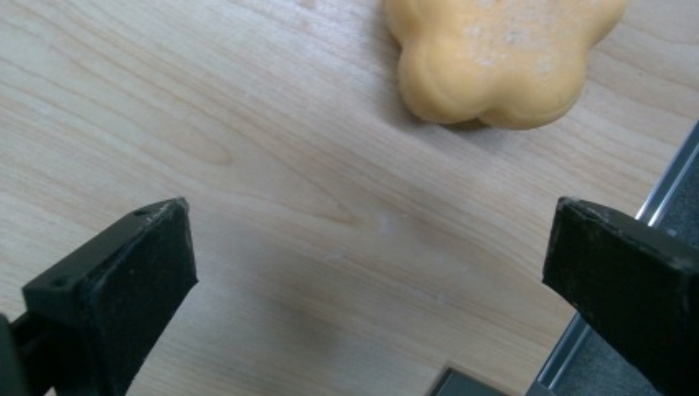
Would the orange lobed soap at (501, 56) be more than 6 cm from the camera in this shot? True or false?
True.

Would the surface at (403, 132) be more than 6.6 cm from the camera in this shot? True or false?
True.

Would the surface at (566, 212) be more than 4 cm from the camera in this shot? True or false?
True.

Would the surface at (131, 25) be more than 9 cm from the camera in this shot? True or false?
True.

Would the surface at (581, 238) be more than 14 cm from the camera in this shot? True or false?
False.

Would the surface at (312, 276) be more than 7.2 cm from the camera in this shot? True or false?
True.

